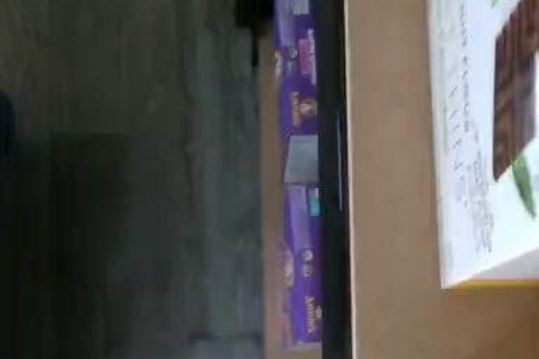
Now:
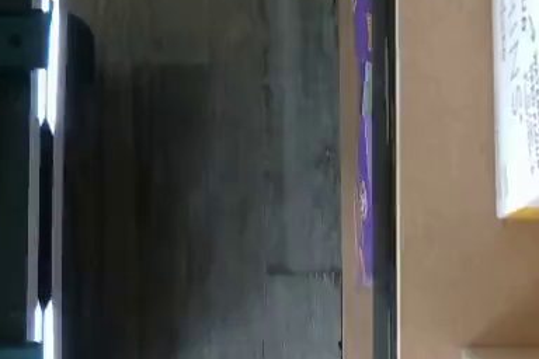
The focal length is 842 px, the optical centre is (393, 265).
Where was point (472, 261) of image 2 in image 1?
[421, 327]
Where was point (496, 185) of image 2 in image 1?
[440, 259]
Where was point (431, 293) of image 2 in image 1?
[385, 357]
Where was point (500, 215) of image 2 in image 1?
[445, 285]
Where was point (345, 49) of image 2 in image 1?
[267, 121]
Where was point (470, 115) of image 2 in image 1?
[416, 198]
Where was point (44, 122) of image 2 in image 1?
out of view
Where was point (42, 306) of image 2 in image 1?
out of view
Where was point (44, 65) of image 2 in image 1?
out of view
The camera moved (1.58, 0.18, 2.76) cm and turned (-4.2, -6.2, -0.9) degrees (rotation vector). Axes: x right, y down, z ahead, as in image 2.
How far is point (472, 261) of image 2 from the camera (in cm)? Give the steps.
Same point in image 1: (421, 327)
Lens distortion: small
Without the rotation = (421, 327) rotated by (4.2, 6.2, 0.9) degrees = (512, 267)
Disparity in x = 512 - 472 = 40 px
Pixels from centre = 512 - 393 = 119 px
Depth = (focal length * move right - pixels from centre * move ahead) / disparity = (842 * 1.58 - 119 * 2.76) / 40 = (1330.36 - 328.44) / 40 = 1001.92 / 40 = 25.0 cm
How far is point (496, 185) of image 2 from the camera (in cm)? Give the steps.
Same point in image 1: (440, 259)
Lens distortion: small
Without the rotation = (440, 259) rotated by (4.2, 6.2, 0.9) degrees = (533, 198)
Disparity in x = 533 - 496 = 37 px
Pixels from centre = 533 - 393 = 140 px
Depth = (focal length * move right - pixels from centre * move ahead) / disparity = (842 * 1.58 - 140 * 2.76) / 37 = (1330.36 - 386.4) / 37 = 943.96 / 37 = 25.5 cm
